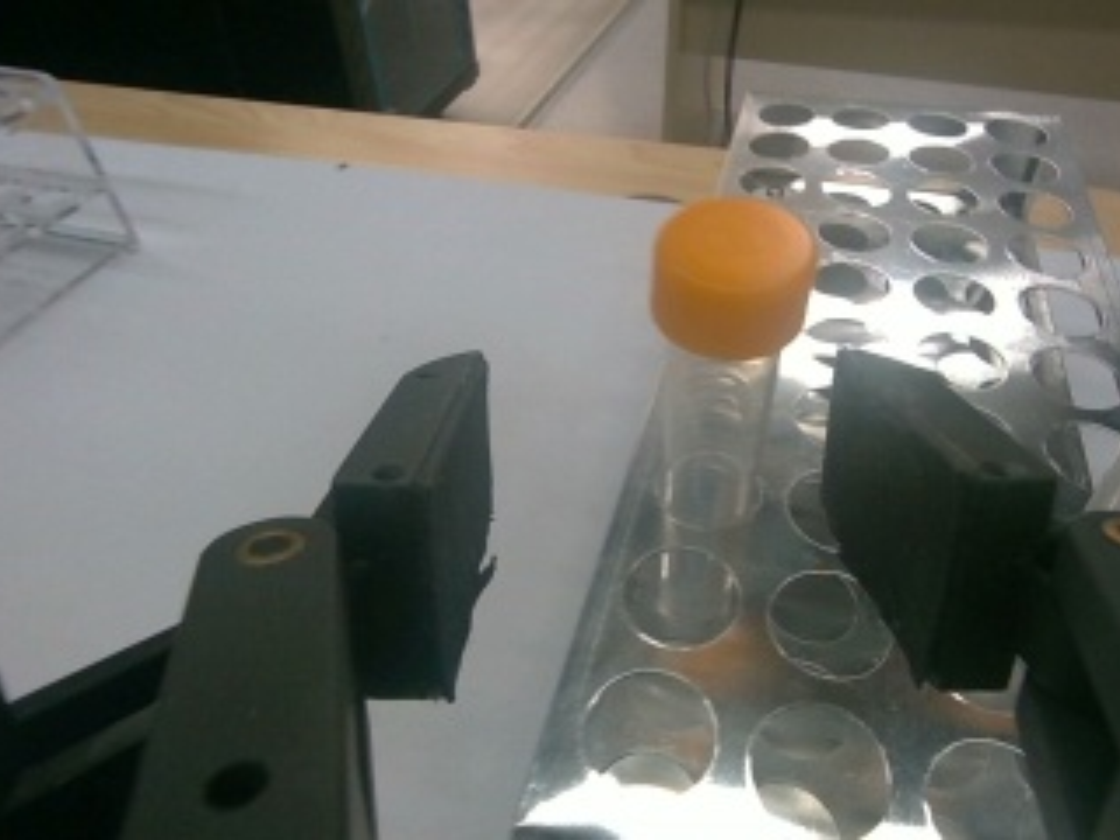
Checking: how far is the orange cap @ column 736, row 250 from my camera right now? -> Around 4 inches.
